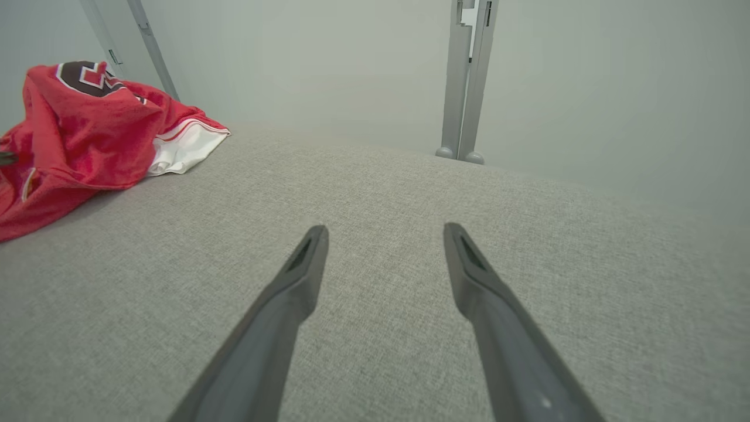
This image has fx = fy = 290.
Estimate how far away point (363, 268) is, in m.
0.184
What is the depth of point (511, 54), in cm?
47.8
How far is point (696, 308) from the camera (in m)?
0.151
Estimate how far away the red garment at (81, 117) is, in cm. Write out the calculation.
Physical span ≈ 13.1 cm
Edge pixels: (58, 65), (114, 188)
Apparent span = √((114 - 58)² + (188 - 65)²) = 135 px
Depth = focal length · physical span / apparent span = 290 · 13.1 / 135 = 28.1 cm
